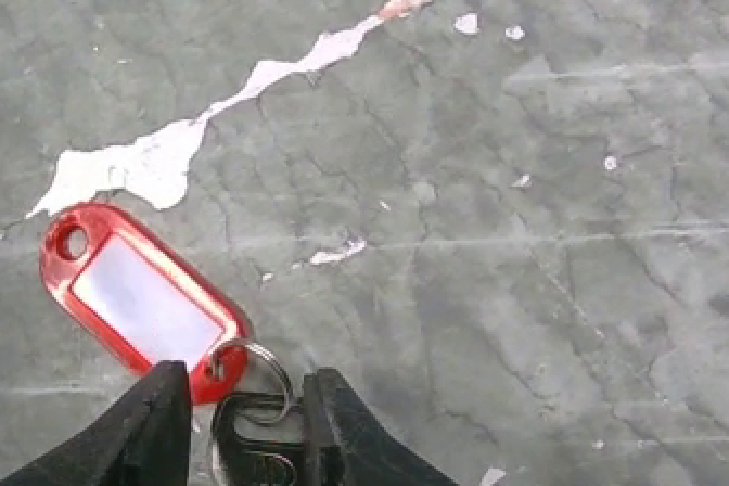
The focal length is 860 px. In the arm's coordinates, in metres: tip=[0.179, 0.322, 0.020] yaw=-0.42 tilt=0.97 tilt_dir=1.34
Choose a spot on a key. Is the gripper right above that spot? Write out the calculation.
Key: at (259, 469)
Where the gripper would land: (276, 372)
Offset right in the picture ~ -0.003 m
Offset up in the picture ~ -0.018 m
Picture right, in the arm's axes = (cos(yaw), sin(yaw)) = (cos(-0.42), sin(-0.42)) = (0.913, -0.408)
Picture up, in the arm's axes = (-sin(yaw), cos(yaw)) = (0.408, 0.913)
Move = offset right * picture right + offset up * picture up = -0.003 * (0.913, -0.408) + (-0.018) * (0.408, 0.913) = (-0.010, -0.015) m
Target = tip + move = (0.179, 0.322) + (-0.010, -0.015) = (0.169, 0.307) m
Length of the move = sqrt((-0.010)**2 + (-0.015)**2) = 0.018 m
Lined up (within 0.02 m)? 0.018 < 0.02, so yes
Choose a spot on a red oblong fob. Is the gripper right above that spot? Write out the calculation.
Red oblong fob: at (111, 272)
Where the gripper would land: (276, 372)
Offset right in the picture ~ -0.033 m
Offset up in the picture ~ 0.019 m
Picture right, in the arm's axes = (cos(yaw), sin(yaw)) = (cos(-0.42), sin(-0.42)) = (0.913, -0.408)
Picture up, in the arm's axes = (-sin(yaw), cos(yaw)) = (0.408, 0.913)
Move = offset right * picture right + offset up * picture up = -0.033 * (0.913, -0.408) + 0.019 * (0.408, 0.913) = (-0.022, 0.031) m
Target = tip + move = (0.179, 0.322) + (-0.022, 0.031) = (0.157, 0.353) m
Length of the move = sqrt((-0.022)**2 + 0.031**2) = 0.038 m
Lined up (within 0.02 m)? 0.038 >= 0.02, so no
